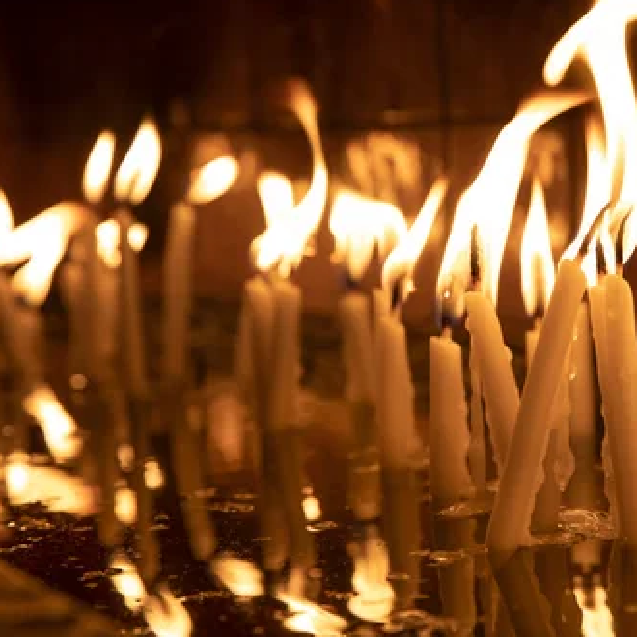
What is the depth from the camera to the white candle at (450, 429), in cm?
85.5
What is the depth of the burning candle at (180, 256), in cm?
115.0
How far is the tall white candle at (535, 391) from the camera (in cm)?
76.8
